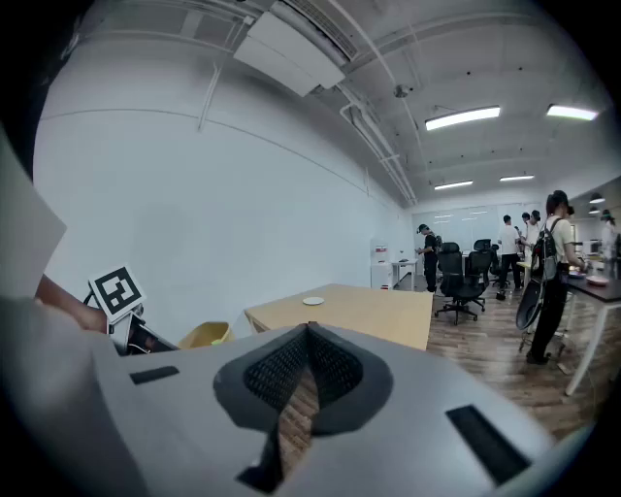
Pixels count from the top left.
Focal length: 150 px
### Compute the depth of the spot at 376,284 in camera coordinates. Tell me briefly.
Approximately 2.25 m.

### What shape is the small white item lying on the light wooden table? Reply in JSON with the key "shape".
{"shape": "round"}

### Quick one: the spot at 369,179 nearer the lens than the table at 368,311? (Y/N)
N

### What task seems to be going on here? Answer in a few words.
Moving a gripper near a table

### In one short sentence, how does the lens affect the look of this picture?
The wide fisheye lens bends straight lines and leaves the corners dark.

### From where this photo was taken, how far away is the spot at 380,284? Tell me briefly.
Estimated at 2.21 m.

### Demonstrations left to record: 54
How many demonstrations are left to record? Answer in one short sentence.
There are 54 demonstrations left to record.

